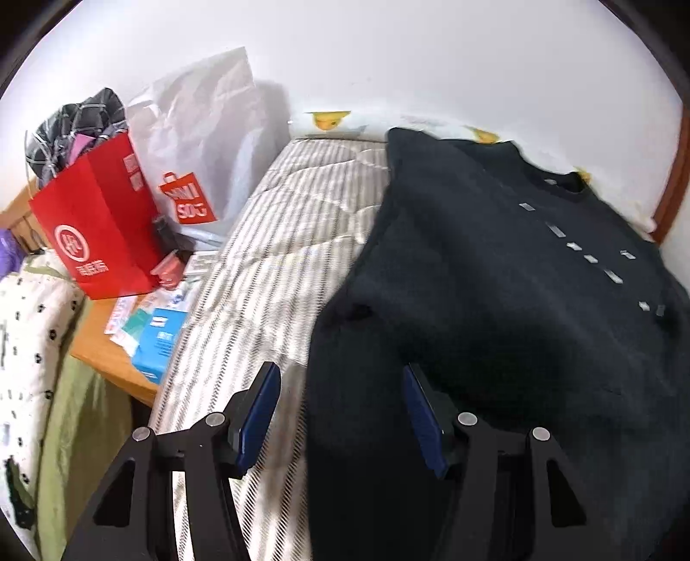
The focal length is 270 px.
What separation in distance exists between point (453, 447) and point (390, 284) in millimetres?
93

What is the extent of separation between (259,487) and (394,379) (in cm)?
8.2

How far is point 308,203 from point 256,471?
0.21 meters

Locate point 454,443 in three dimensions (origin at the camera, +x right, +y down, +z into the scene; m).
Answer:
(0.035, 0.044, 0.067)

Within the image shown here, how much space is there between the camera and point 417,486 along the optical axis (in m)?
0.09

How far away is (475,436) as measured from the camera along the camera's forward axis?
6.4 centimetres

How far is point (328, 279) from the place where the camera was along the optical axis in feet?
0.57

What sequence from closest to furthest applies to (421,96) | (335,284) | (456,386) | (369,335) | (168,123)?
(456,386), (369,335), (335,284), (168,123), (421,96)

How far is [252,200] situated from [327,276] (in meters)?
0.13

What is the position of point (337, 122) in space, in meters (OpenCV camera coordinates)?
(-0.005, -0.250, 0.318)

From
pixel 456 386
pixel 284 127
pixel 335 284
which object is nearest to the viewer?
pixel 456 386

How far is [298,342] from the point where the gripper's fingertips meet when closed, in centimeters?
2.9

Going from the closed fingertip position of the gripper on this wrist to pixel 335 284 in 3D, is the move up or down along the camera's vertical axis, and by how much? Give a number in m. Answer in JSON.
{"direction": "up", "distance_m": 0.044}

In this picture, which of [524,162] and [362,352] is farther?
[524,162]

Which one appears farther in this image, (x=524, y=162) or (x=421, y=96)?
(x=421, y=96)

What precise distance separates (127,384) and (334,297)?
0.39 m

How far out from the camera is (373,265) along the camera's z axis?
0.15 m

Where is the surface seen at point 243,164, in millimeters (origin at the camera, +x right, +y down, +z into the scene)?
(-142, -196, 335)

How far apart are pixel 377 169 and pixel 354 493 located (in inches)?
11.79

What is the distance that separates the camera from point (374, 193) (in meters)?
0.24

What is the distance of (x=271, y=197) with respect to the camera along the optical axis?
0.24m

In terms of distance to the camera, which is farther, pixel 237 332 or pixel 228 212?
pixel 228 212

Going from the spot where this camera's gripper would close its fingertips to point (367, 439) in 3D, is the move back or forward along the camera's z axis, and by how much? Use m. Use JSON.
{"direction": "back", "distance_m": 0.027}

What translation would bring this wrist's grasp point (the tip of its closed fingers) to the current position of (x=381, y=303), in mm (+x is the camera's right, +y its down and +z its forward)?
(21, -32, 5)

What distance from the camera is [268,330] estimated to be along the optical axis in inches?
5.85

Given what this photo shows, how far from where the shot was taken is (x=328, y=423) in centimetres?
10.8

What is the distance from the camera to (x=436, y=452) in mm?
67
